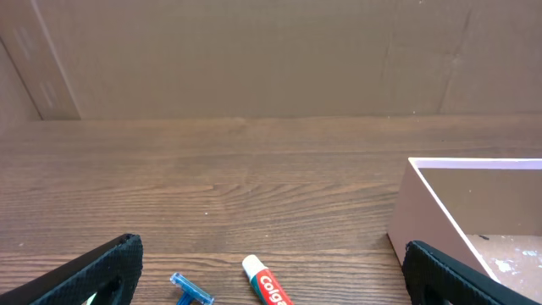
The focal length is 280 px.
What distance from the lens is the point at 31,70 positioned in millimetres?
547

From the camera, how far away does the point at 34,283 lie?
60 mm

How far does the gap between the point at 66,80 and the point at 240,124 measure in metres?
0.366

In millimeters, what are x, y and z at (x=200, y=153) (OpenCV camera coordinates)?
(-124, 1, 477)

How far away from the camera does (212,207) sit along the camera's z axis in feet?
1.173

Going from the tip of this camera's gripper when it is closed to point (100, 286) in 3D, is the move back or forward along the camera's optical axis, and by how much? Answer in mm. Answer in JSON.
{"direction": "back", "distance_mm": 21}

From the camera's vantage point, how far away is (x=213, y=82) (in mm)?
564

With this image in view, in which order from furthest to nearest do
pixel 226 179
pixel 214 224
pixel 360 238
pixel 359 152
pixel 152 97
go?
1. pixel 152 97
2. pixel 359 152
3. pixel 226 179
4. pixel 214 224
5. pixel 360 238

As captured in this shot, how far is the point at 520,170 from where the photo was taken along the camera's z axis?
26.1 cm

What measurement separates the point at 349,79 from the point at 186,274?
0.469 m

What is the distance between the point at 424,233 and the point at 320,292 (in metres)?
0.107

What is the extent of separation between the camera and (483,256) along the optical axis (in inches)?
11.16

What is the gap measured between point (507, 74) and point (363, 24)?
1.086 ft

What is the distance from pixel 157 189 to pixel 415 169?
329mm

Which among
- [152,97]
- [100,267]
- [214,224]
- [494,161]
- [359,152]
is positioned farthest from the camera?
[152,97]

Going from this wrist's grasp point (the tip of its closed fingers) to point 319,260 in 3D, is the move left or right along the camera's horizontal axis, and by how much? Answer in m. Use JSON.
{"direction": "right", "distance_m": 0.051}

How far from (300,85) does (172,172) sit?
0.308m

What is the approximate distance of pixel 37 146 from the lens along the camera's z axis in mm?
508

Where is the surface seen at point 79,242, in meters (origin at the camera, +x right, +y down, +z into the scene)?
(-0.219, 0.102, 0.309)

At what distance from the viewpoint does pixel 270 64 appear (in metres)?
0.547

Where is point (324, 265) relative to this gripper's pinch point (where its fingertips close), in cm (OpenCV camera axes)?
(5.5, 8.1, 18.5)

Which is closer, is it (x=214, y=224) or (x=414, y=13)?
(x=214, y=224)

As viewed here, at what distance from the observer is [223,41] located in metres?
0.522

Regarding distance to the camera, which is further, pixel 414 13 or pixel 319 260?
pixel 414 13

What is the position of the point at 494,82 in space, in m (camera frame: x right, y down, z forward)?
(0.469, -0.149, 0.574)

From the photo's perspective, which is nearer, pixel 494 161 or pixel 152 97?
pixel 494 161

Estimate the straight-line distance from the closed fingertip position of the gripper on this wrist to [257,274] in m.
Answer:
0.172
